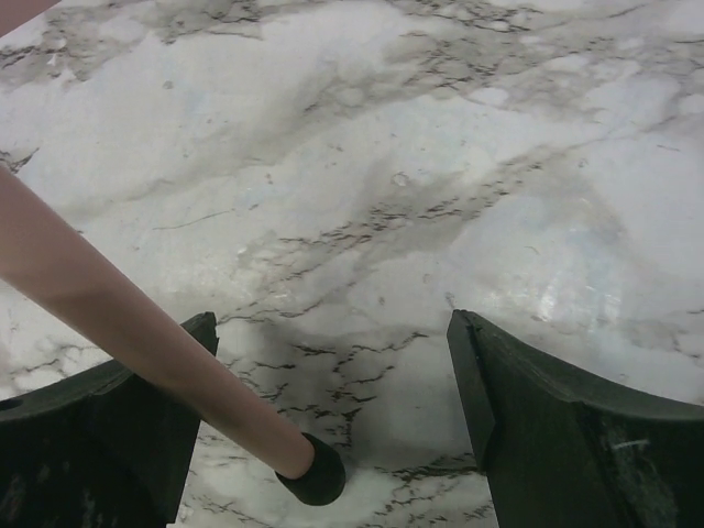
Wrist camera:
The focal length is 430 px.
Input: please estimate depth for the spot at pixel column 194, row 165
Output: about 18.4 cm
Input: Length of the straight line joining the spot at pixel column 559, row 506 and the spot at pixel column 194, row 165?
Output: about 17.4 cm
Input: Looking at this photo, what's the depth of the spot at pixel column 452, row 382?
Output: about 15.6 cm
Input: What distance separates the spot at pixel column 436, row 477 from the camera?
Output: about 15.3 cm
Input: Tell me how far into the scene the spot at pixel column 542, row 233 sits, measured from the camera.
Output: about 15.5 cm
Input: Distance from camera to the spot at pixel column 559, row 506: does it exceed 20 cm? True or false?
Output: false
